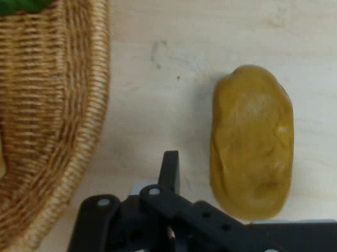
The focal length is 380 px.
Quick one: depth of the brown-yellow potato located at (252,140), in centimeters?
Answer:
22.0 cm.
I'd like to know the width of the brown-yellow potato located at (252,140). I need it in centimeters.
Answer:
4.8 cm.
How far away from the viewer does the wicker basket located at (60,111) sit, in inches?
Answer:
10.4 in.
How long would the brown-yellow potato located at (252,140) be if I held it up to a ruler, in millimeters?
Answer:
92 mm.
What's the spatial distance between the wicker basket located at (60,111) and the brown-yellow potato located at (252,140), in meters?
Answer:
0.134 m.
